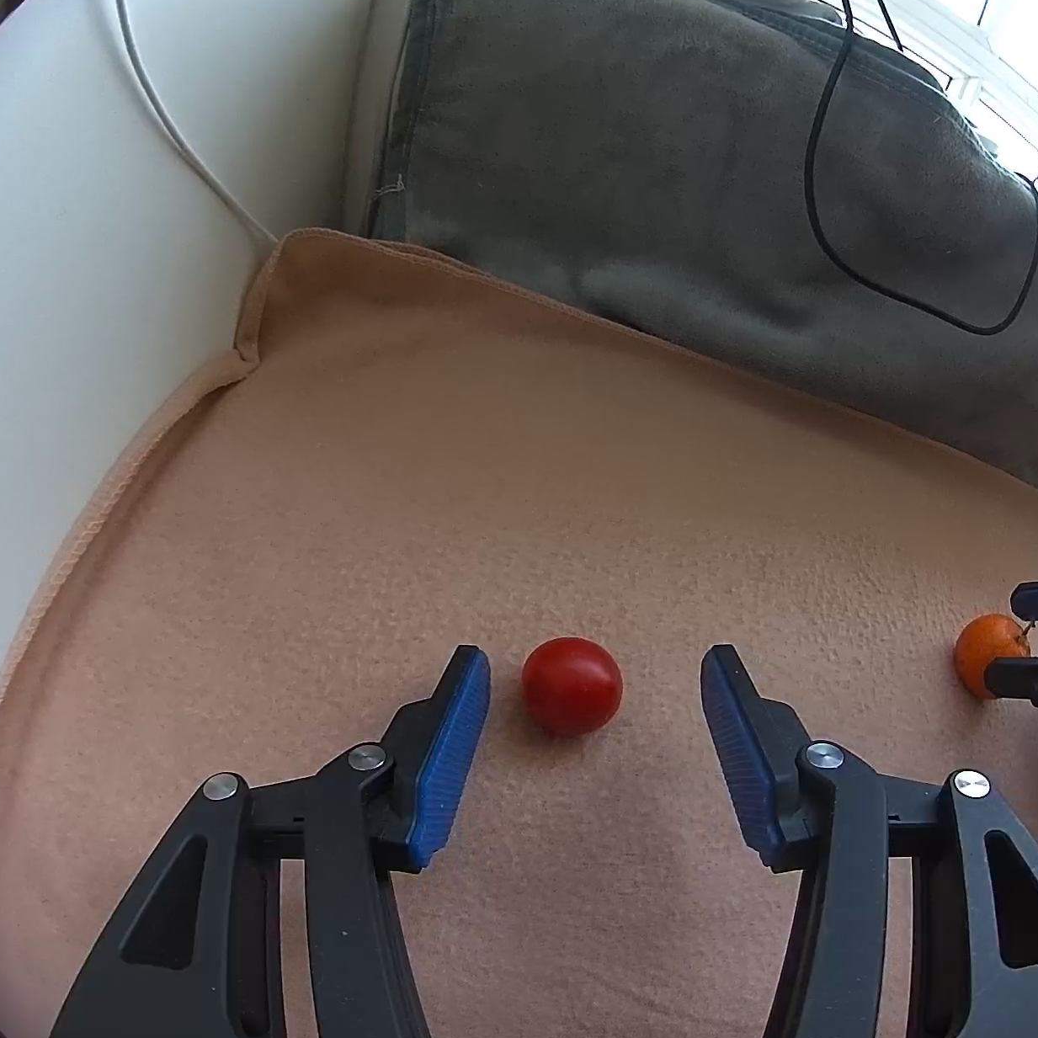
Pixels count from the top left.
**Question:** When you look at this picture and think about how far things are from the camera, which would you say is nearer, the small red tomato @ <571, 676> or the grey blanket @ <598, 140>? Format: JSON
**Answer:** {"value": "small red tomato"}

